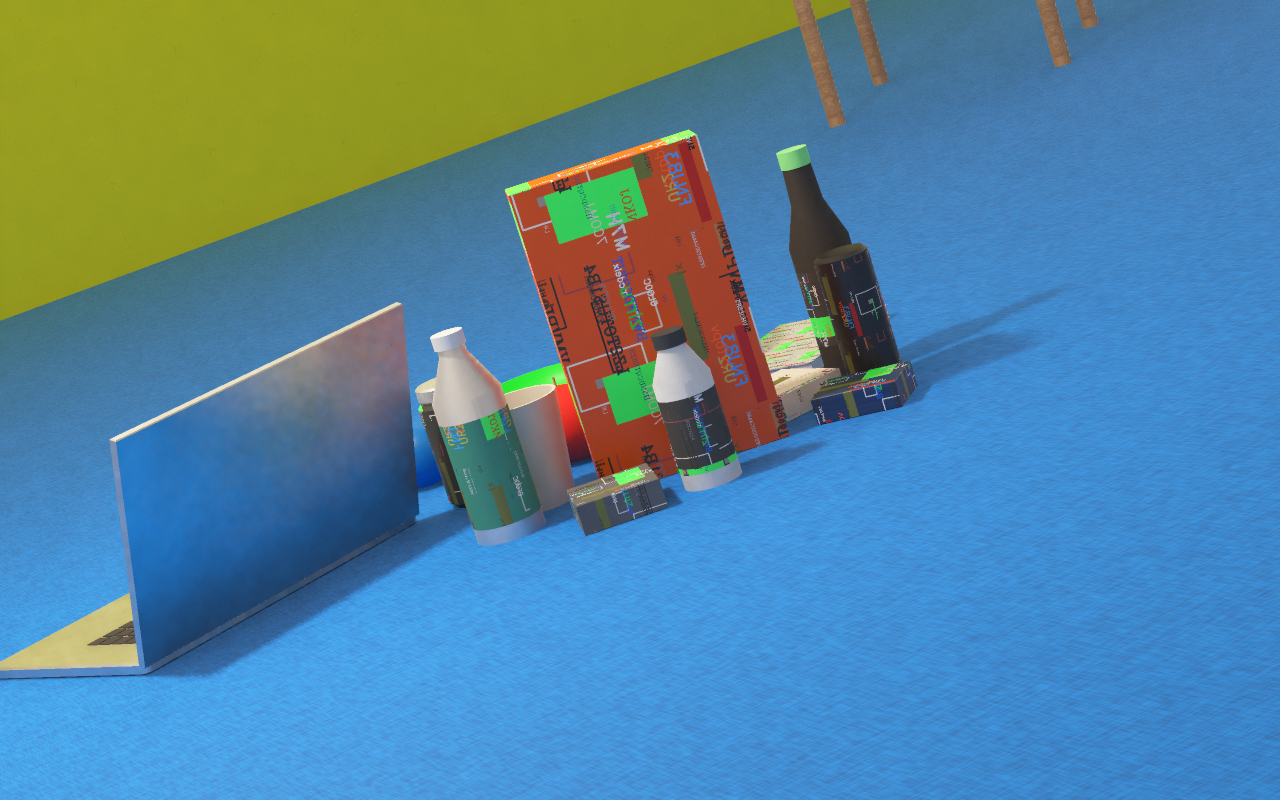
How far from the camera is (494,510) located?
8.049 ft

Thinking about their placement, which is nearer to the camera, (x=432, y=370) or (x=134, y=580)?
(x=134, y=580)

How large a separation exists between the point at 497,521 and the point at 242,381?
0.260m

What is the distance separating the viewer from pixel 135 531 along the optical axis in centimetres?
234.2

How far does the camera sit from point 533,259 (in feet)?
8.077

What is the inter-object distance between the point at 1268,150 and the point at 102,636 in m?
1.448

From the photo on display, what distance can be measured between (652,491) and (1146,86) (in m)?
1.711

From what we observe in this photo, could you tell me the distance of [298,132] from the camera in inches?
226.86

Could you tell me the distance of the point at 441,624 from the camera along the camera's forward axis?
88.97 inches

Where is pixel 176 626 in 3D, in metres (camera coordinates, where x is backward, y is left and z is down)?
(-2.409, 0.408, 0.199)

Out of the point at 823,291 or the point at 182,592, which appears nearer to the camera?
the point at 182,592

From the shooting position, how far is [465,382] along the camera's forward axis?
2.436 meters

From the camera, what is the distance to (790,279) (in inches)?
128.90

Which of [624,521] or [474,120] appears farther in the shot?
[474,120]

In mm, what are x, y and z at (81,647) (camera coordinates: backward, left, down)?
(-2519, 514, 228)

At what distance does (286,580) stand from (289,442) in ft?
0.439

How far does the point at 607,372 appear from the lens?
8.162 feet
